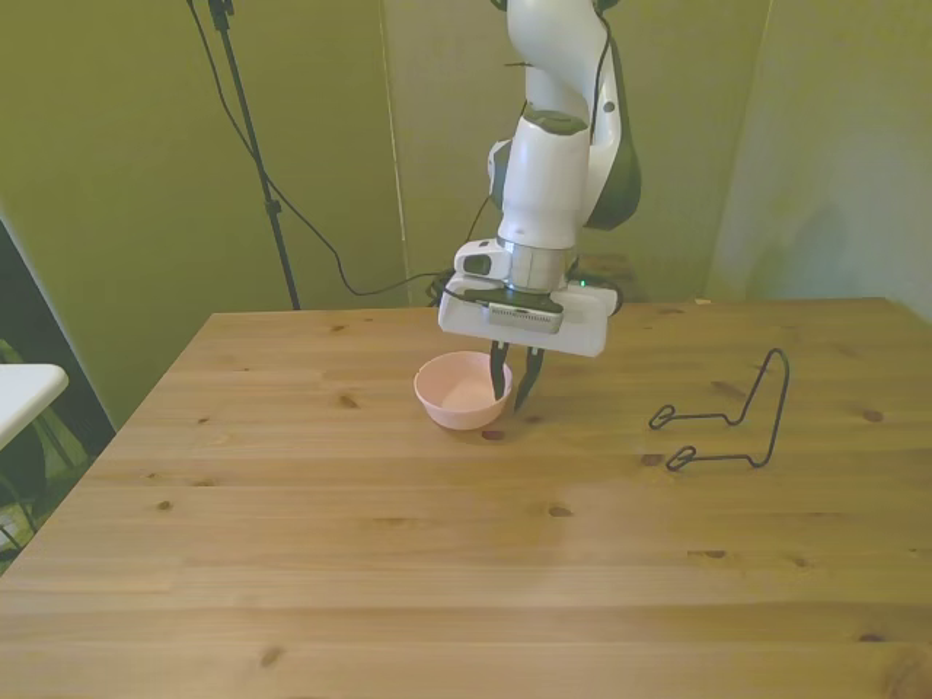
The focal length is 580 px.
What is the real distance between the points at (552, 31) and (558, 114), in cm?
17.8
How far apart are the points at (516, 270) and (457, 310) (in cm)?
9.4
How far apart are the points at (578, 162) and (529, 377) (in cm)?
25.7
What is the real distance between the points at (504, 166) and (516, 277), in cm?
12.6
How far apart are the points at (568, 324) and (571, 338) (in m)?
0.018
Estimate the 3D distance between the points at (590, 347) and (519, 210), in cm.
17.9
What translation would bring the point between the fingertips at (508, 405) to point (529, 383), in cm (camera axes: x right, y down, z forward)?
2.3, -3.0, -2.9
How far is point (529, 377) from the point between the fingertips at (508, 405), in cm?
5.4
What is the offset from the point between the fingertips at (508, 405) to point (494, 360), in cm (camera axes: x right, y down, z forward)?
-2.0, -5.8, -3.3
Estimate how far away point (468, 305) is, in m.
0.672
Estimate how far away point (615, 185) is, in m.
0.659
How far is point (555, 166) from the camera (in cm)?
57.2
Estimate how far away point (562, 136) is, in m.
0.566
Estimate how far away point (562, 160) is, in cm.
57.1
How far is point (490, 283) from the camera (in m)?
0.645
